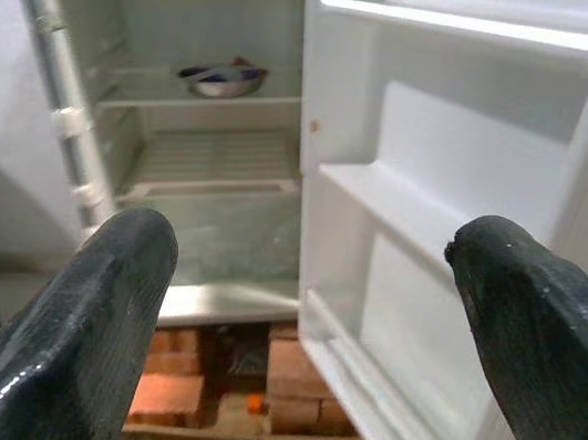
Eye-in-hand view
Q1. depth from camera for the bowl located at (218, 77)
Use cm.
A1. 73.7 cm

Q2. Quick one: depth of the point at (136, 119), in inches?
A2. 35.0 in

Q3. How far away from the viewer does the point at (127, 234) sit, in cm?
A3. 8.2 cm

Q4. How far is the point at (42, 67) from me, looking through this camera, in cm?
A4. 58.4 cm

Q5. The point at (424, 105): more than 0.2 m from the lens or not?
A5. Yes

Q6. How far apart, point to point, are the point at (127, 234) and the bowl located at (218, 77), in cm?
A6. 70.5 cm

